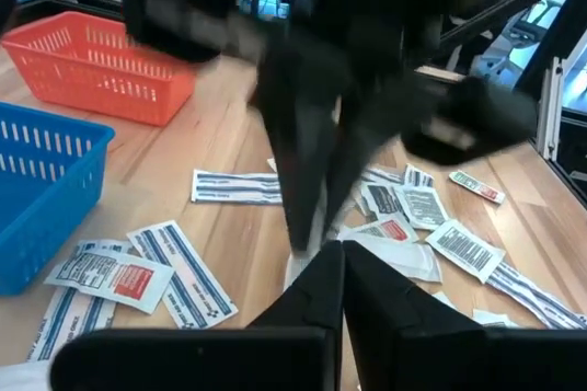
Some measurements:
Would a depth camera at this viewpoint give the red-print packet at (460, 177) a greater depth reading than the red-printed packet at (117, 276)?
yes
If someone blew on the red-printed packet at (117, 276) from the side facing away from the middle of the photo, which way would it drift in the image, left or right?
right
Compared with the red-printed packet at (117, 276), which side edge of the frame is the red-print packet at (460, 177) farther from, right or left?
left
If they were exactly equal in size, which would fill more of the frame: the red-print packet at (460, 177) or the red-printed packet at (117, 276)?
the red-printed packet
